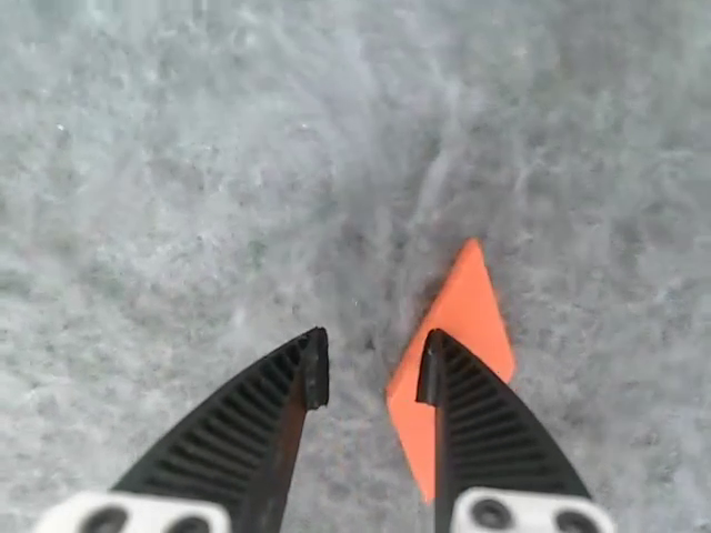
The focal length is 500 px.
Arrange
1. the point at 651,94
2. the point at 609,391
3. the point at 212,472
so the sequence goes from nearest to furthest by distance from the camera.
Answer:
the point at 212,472, the point at 651,94, the point at 609,391

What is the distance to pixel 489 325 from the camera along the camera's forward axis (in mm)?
132

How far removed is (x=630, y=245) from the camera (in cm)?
13.0

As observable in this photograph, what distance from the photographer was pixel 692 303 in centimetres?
13.5

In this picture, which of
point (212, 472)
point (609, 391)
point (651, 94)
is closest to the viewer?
point (212, 472)

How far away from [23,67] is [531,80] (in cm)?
11.7

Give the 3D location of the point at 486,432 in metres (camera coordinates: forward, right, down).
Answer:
(0.093, 0.022, 0.031)

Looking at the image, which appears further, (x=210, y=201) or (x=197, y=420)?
(x=210, y=201)

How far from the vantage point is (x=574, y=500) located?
7.7 centimetres

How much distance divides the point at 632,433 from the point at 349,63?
13.0 centimetres

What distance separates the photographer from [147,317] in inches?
5.20

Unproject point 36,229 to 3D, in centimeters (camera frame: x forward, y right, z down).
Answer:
(12.4, -8.2, -0.9)

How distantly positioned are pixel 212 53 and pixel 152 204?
0.04 metres

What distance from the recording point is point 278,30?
0.11 m

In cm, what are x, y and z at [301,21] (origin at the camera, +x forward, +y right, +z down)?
(11.2, -1.5, -5.5)

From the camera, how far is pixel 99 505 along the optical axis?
72 mm

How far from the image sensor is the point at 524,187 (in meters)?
0.12

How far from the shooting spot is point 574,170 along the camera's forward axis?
12.3 cm

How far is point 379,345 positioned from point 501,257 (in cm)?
4.0

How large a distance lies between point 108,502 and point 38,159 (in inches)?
3.41

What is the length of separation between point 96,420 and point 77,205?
0.199 ft

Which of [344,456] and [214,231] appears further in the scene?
[344,456]

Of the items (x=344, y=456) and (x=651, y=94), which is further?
(x=344, y=456)
